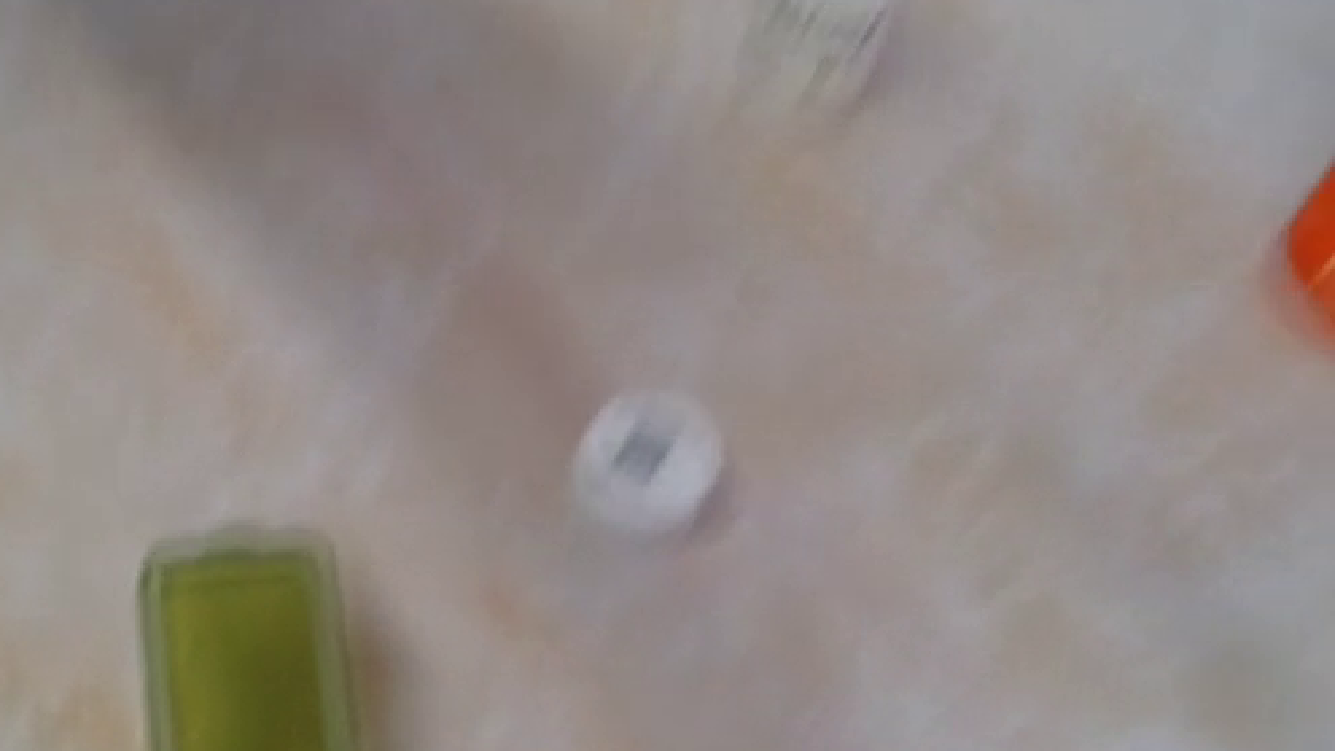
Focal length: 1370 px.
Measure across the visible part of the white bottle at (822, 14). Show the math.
Actual span ≈ 3.1 cm
Endpoints: (763, 14), (892, 14)
Span in the image = 892 - 763 = 129 px
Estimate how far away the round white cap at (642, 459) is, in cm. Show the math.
Actual span ≈ 2.5 cm
Endpoints: (582, 439), (714, 483)
Span in the image = sqrt((714 - 582)^2 + (483 - 439)^2) = 139 px
Depth = focal length * actual span / span in the image = 1370 * 2.5 / 139 = 24.6 cm
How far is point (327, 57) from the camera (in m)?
0.318
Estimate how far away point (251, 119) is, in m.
0.301
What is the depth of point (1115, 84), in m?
0.370
